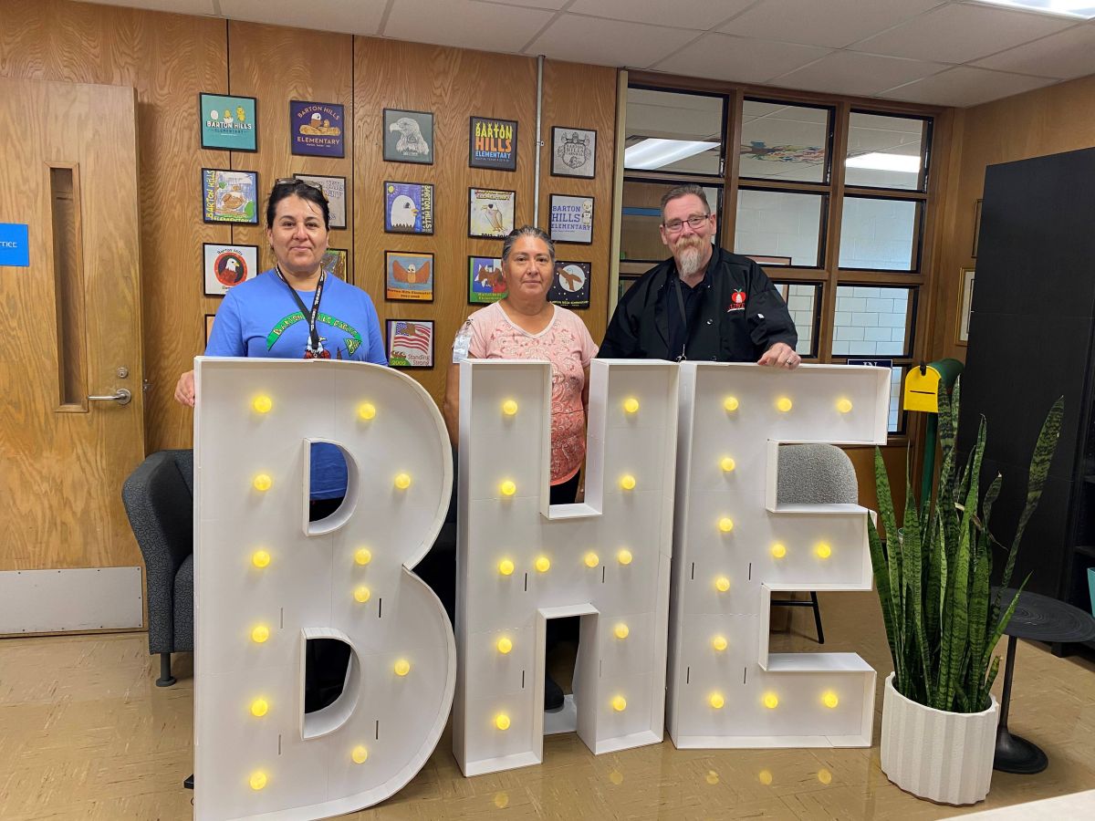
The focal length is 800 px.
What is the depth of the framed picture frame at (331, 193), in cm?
381.2
